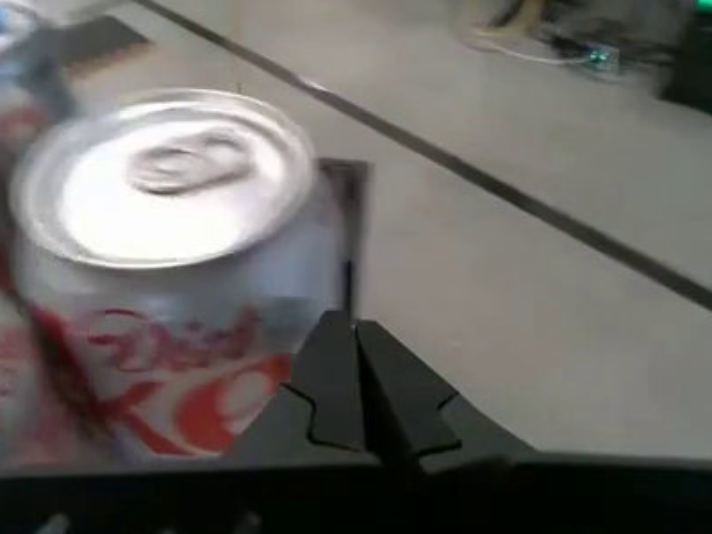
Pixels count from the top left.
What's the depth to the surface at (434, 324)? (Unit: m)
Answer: I'd estimate 1.43 m.
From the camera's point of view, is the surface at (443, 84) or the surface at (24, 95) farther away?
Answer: My answer is the surface at (443, 84).
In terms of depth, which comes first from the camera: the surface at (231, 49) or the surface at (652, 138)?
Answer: The surface at (652, 138) is nearer.
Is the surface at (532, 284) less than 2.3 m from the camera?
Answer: yes
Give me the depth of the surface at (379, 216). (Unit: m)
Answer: Depth: 1.68 m.
